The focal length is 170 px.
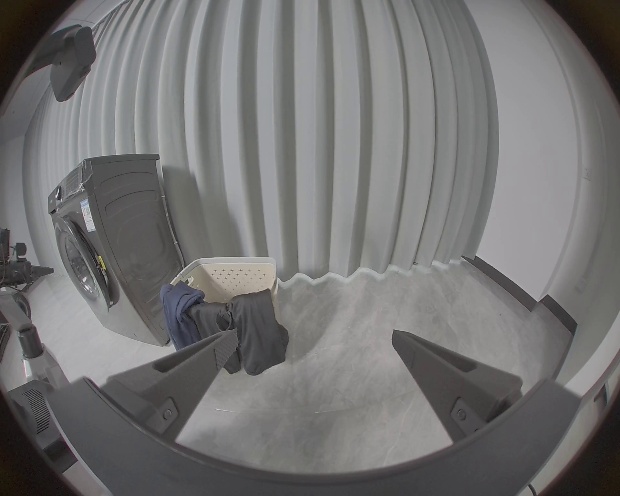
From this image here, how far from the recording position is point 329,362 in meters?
0.591

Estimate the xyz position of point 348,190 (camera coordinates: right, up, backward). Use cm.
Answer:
(20.6, 30.7, -86.3)

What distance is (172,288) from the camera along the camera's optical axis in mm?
439

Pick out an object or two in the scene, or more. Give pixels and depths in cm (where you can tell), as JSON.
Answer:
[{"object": "blue garment", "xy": [178, 312], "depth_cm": 39.5}, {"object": "basket", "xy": [226, 278], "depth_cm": 68.7}, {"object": "dark baseboard", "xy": [517, 294]}]

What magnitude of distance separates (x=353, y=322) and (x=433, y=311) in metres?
0.477

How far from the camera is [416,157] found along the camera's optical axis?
31.95 inches

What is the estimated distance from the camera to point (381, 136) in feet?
2.536

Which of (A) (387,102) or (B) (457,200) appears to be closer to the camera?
(A) (387,102)

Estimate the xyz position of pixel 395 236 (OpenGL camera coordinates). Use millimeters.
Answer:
(572, 78, -1061)

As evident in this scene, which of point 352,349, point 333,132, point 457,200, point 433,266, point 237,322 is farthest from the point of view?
point 433,266

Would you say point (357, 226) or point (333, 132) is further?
point (357, 226)

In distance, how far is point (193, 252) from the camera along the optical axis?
92.3 centimetres

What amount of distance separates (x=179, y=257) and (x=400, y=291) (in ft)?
4.303

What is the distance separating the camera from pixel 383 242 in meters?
1.013

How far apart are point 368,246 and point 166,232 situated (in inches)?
45.97

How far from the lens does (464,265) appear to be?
3.841 ft

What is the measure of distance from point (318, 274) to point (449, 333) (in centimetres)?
81.9

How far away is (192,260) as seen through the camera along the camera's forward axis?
0.931 metres
